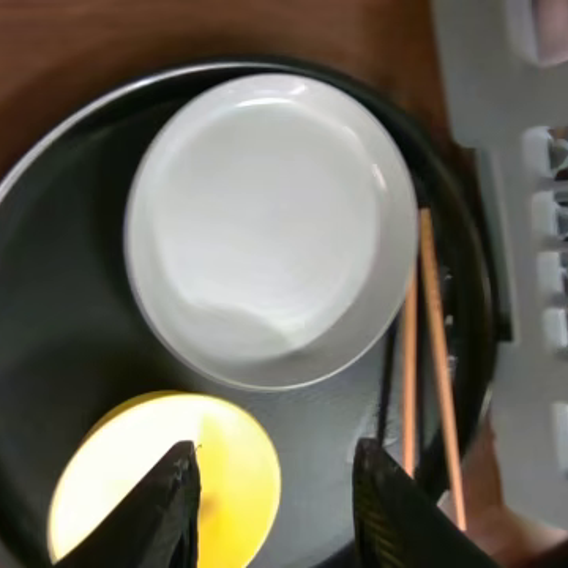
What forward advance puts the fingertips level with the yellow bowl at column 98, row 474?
14 cm
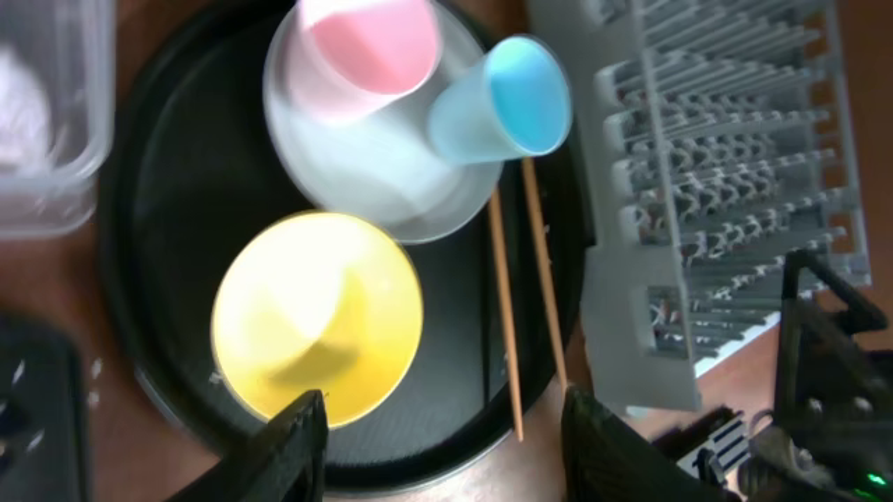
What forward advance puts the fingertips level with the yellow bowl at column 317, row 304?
18 cm
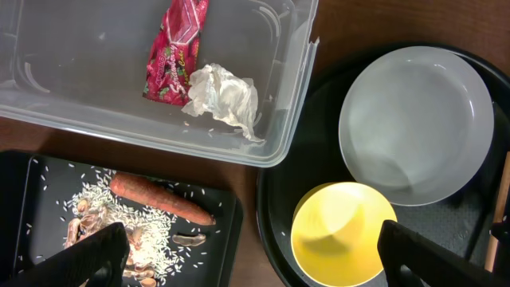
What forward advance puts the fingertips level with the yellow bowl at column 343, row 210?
18 cm
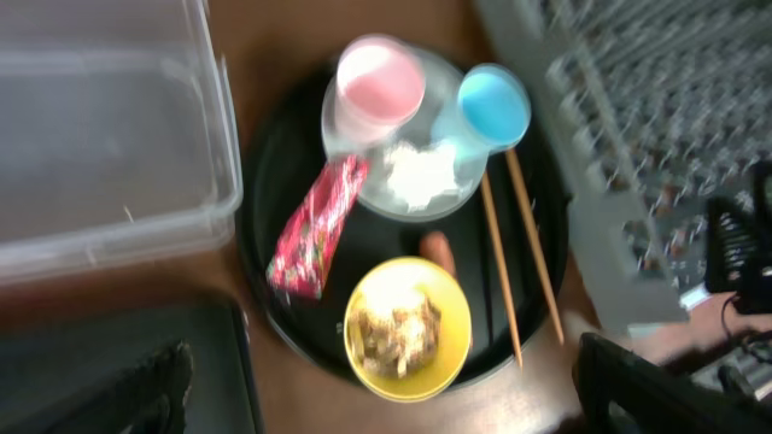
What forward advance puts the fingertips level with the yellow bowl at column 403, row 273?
24 cm
